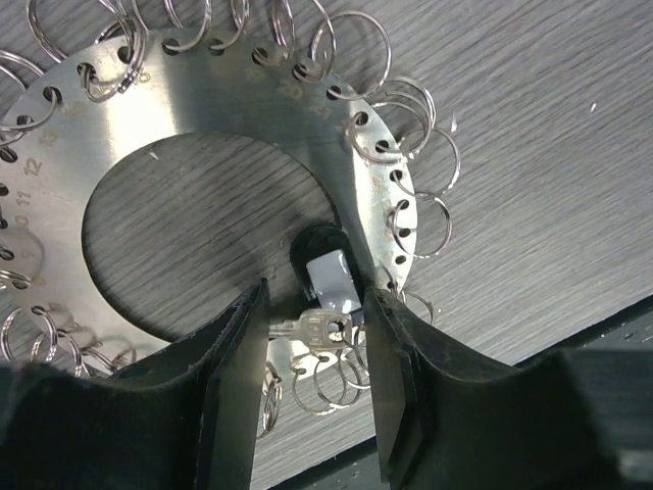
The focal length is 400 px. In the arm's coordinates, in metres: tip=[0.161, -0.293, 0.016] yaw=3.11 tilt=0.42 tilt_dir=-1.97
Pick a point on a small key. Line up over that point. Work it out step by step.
Small key: pixel (322, 329)
Going straight down, the gripper lands at: (318, 296)
Offset right in the picture ~ 0.000 m
Offset up in the picture ~ -0.008 m
Picture right, in the arm's axes = (cos(yaw), sin(yaw)) = (cos(3.11), sin(3.11)) = (-1.000, 0.032)
Picture up, in the arm's axes = (-sin(yaw), cos(yaw)) = (-0.032, -1.000)
Move = offset right * picture right + offset up * picture up = 0.000 * (-1.000, 0.032) + (-0.008) * (-0.032, -1.000) = (0.000, 0.008) m
Target = tip + move = (0.161, -0.293) + (0.000, 0.008) = (0.161, -0.285) m
Length of the move = sqrt(0.000**2 + 0.008**2) = 0.008 m
Lined up to begin with (within 0.02 m)? 0.008 < 0.02, so yes
